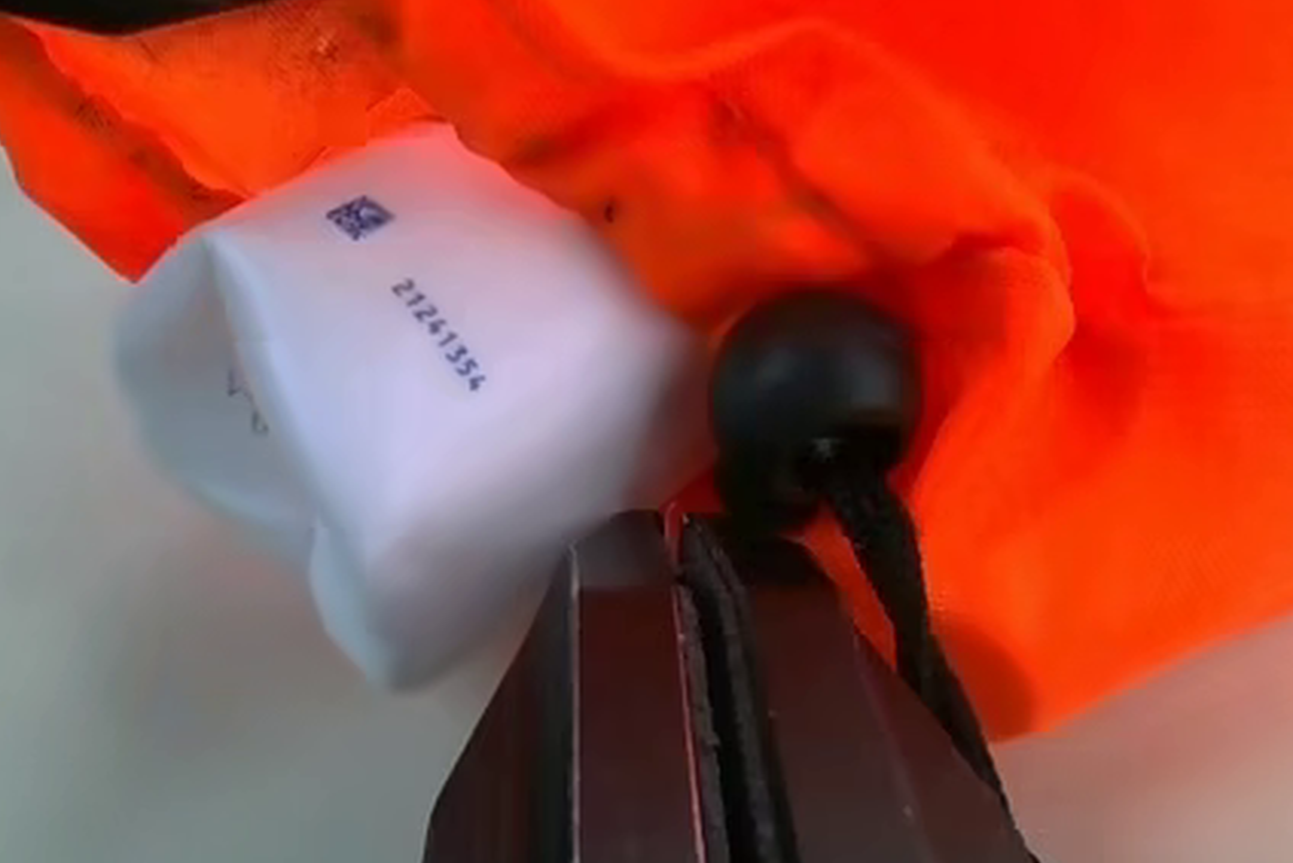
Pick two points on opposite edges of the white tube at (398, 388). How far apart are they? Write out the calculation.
True span ≈ 3.5 cm
Opposite edges: (251, 527), (575, 222)
Span in the image = √((575 - 251)² + (527 - 222)²) = 445 px
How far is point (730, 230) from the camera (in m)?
0.086
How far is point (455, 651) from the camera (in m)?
0.088
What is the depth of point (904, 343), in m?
0.083
